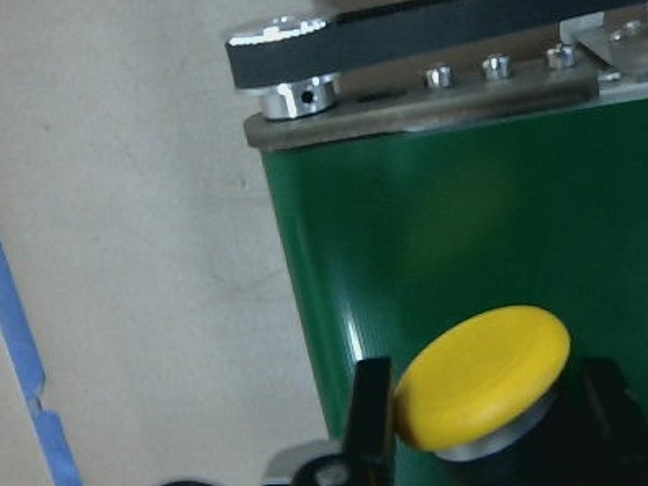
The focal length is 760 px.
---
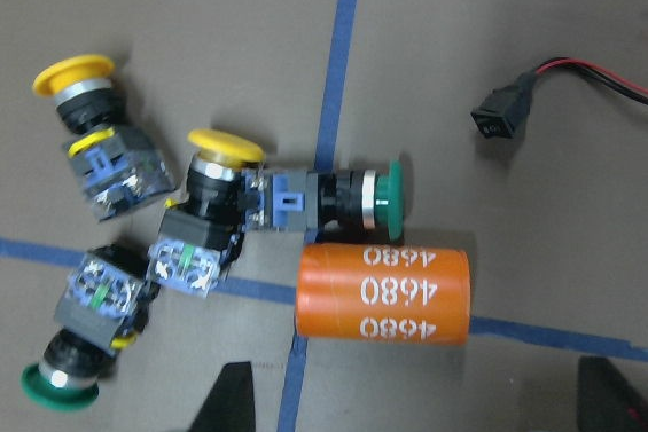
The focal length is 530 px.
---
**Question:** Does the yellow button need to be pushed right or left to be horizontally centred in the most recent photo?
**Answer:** right

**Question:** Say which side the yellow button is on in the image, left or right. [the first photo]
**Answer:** right

